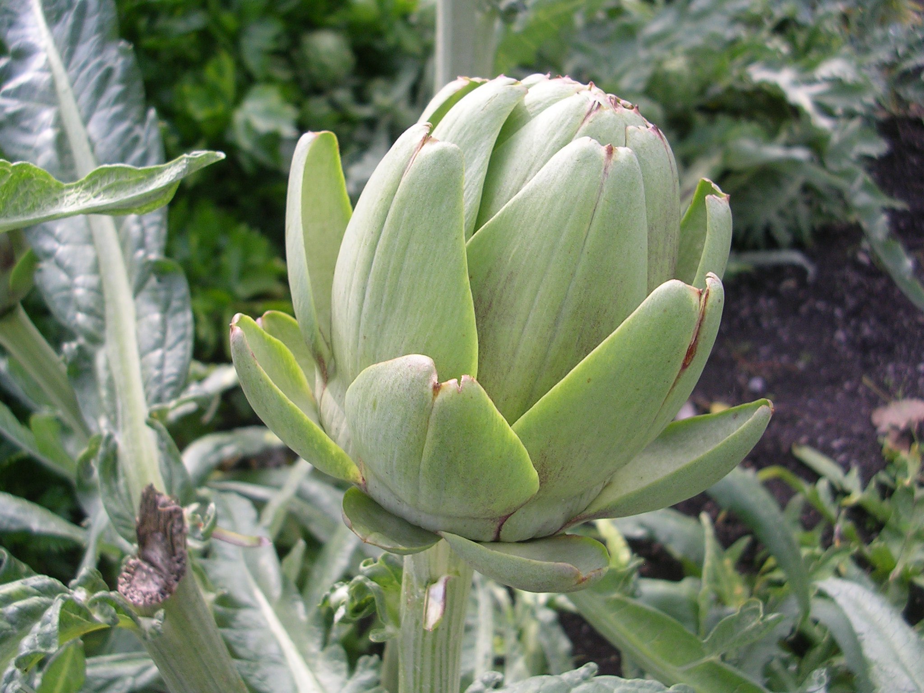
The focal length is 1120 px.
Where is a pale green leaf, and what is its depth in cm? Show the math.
Pixel: (556, 273)
Edges: (498, 408), (612, 150)
Apparent size = sqrt((612 - 498)^2 + (408 - 150)^2) = 282 px
Actual size ≈ 6.0 cm
Distance from the camera = focal length * actual size / apparent size = 1120 * 6.0 / 282 = 23.8 cm
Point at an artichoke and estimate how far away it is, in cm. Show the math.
Pixel: (501, 330)
Edges: (453, 548), (564, 79)
Apparent size = sqrt((564 - 453)^2 + (548 - 79)^2) = 482 px
Actual size ≈ 10.4 cm
Distance from the camera = focal length * actual size / apparent size = 1120 * 10.4 / 482 = 24.2 cm
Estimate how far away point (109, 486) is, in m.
0.316
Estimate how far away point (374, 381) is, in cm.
23.3
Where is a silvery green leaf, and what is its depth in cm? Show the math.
Pixel: (683, 460)
Edges: (581, 515), (772, 408)
Apparent size = sqrt((772 - 581)^2 + (515 - 408)^2) = 219 px
Actual size ≈ 4.9 cm
Distance from the camera = focal length * actual size / apparent size = 1120 * 4.9 / 219 = 25.1 cm
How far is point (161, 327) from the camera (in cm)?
37.2
